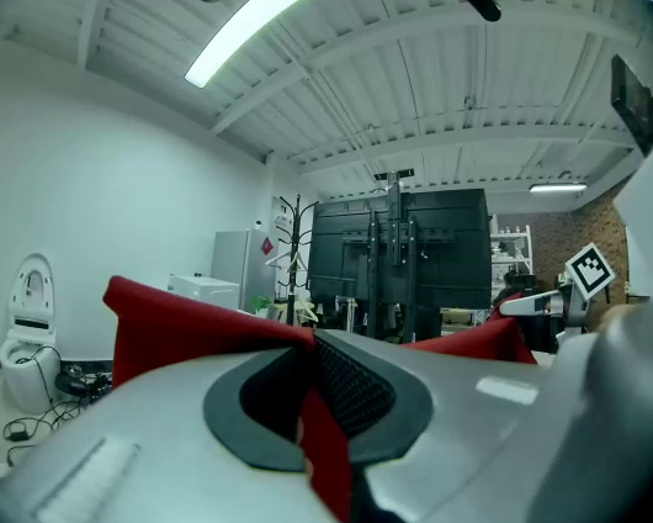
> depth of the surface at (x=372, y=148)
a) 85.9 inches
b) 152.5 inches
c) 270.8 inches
a
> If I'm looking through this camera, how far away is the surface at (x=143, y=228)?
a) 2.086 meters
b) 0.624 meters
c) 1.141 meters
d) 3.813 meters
c
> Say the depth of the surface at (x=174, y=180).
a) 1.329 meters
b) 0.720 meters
a
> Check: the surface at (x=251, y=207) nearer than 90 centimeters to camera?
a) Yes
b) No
b
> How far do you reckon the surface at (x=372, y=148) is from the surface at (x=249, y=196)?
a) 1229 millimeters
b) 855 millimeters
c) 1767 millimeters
c
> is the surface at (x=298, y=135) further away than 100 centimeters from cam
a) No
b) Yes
b
